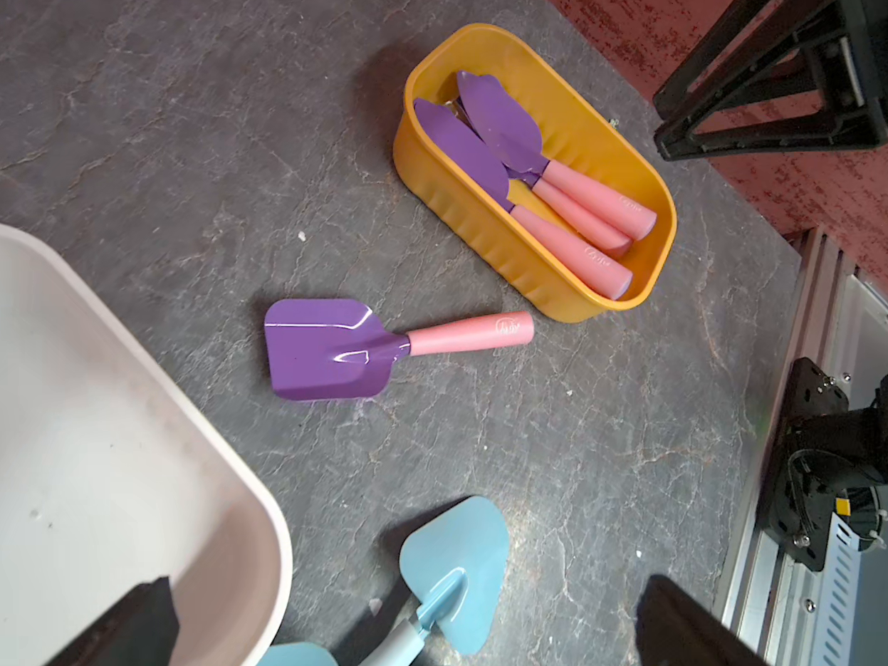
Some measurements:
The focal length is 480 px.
Operator: Would telling the robot to swing its gripper rightward in the camera frame send it toward it or away from it, with respect to the purple shovel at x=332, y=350?
Robot: away from it
Operator: If the arm jogs its gripper a bit to the left in the camera image, does that move it toward or away from the purple shovel?
Robot: toward
